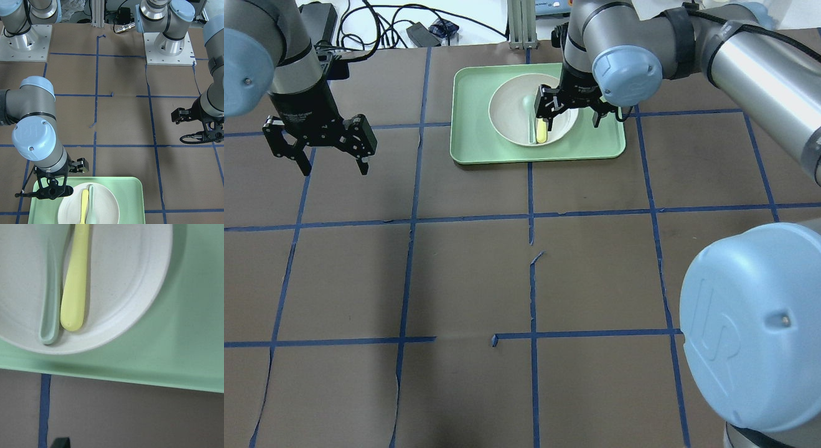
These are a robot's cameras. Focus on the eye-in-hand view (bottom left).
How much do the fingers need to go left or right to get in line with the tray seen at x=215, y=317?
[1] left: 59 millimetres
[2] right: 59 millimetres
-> 2
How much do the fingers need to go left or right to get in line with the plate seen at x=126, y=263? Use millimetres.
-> Left: 19 millimetres.
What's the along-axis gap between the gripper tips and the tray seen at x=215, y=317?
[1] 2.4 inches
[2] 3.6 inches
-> 2
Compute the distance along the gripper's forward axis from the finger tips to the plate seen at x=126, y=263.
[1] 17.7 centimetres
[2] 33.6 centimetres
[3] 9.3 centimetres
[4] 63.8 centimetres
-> 3
